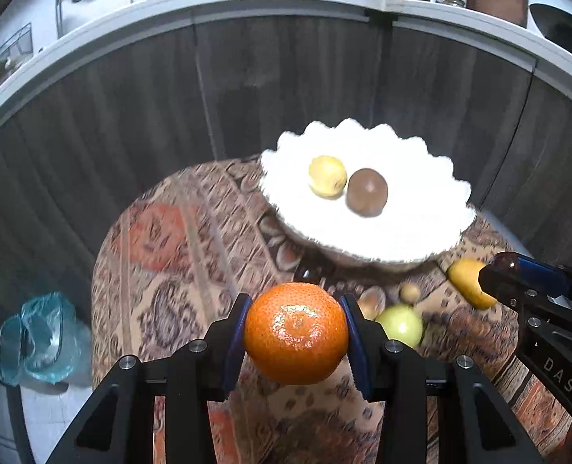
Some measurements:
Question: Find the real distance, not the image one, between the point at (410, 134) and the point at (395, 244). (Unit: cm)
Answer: Approx. 38.8cm

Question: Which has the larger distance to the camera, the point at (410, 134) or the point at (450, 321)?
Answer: The point at (410, 134)

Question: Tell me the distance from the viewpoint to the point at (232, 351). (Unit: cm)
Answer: Approx. 7.6cm

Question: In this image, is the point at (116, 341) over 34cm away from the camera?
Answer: No

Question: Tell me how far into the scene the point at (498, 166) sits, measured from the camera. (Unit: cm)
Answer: Approx. 32.9cm

